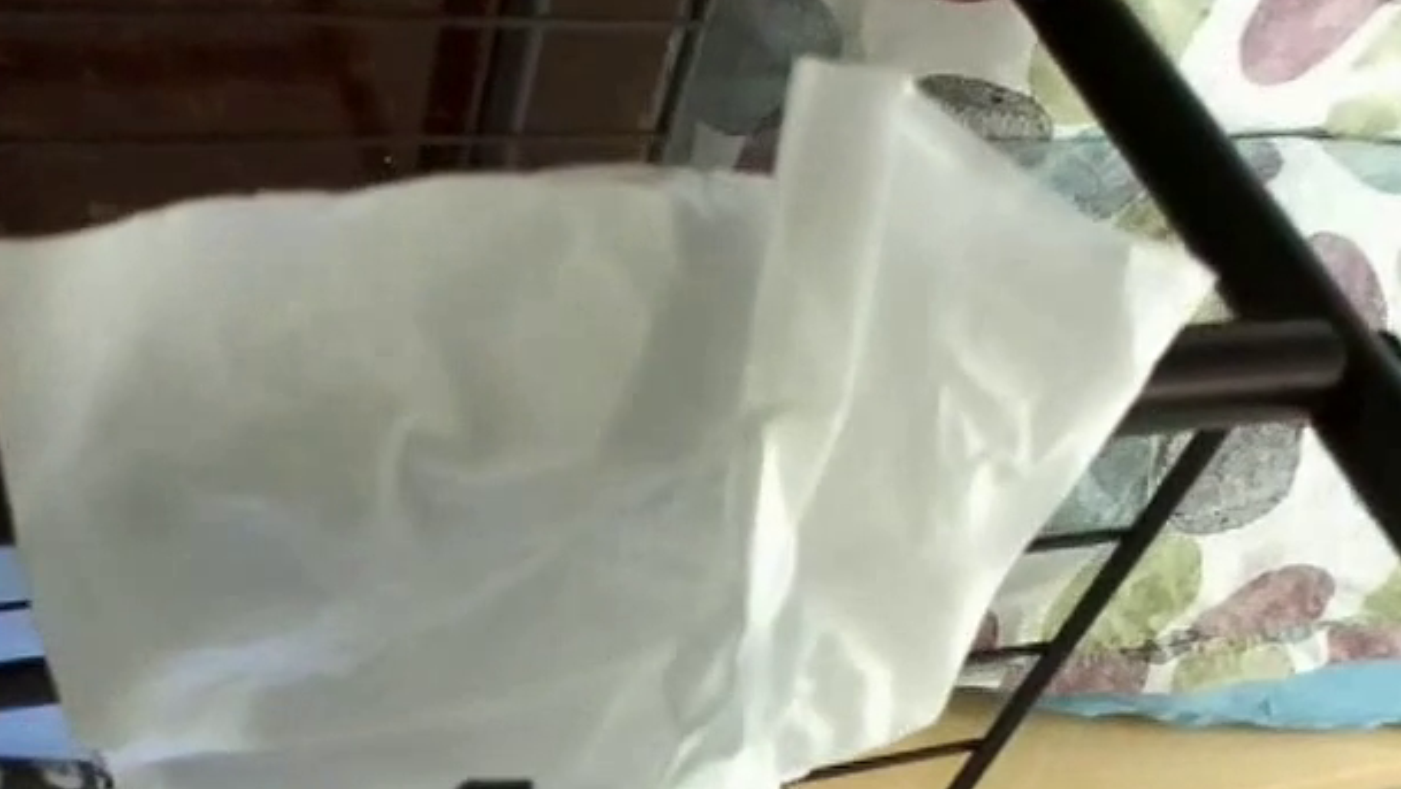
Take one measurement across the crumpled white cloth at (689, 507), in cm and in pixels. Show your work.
Physical size ≈ 11.6 cm
Edge pixels: (44, 645), (1124, 414)
Size in pixels = √((1124 − 44)² + (645 − 414)²) = 1104 px
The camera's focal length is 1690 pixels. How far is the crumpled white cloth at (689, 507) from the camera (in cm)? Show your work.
Distance = focal length × physical size ÷ size in pixels = 1690 × 11.6 ÷ 1104 = 17.8 cm
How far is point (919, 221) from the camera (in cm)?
16.4
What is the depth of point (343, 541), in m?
0.172
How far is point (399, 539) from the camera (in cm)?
17.3
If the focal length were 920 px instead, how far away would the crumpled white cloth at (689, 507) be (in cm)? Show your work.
Distance = focal length × physical size ÷ size in pixels = 920 × 11.6 ÷ 1104 = 9.7 cm
